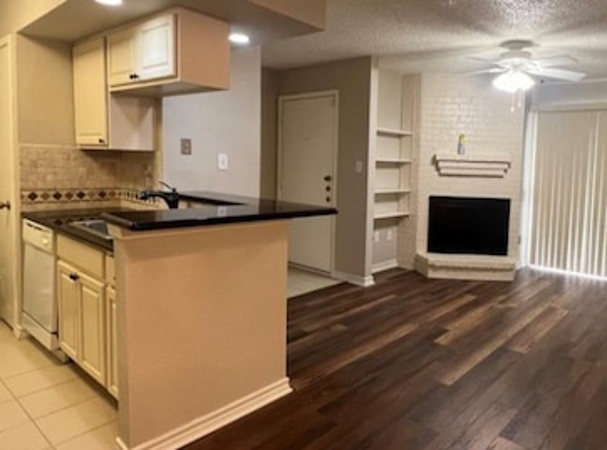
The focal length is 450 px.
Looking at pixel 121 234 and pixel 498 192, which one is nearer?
pixel 121 234

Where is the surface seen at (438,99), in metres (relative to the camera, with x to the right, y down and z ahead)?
(1.64, -1.50, 5.03)

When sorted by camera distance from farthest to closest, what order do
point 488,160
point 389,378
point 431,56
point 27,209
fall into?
1. point 488,160
2. point 431,56
3. point 27,209
4. point 389,378

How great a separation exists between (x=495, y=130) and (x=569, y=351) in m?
2.87

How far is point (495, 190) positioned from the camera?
5.03 m

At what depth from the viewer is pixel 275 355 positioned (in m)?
2.65

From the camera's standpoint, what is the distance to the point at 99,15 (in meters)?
2.70

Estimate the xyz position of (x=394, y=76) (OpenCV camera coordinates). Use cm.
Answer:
(113, -178, 511)

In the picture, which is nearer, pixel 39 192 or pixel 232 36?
pixel 232 36

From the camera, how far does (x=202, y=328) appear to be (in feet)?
7.58

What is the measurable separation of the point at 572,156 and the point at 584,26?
247cm

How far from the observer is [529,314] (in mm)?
3787

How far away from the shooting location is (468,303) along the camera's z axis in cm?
415

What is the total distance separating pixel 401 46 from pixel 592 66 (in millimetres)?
2140

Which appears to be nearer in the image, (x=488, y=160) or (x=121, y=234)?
(x=121, y=234)

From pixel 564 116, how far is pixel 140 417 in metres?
5.31

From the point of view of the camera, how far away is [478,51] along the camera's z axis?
12.8 feet

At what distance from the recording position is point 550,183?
206 inches

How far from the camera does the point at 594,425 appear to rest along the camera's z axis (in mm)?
2176

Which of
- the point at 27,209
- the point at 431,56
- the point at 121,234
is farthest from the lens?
the point at 431,56

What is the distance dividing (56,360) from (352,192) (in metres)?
2.88

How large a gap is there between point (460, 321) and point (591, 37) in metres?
2.60

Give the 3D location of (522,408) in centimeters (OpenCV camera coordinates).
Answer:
(124, 103, 238)
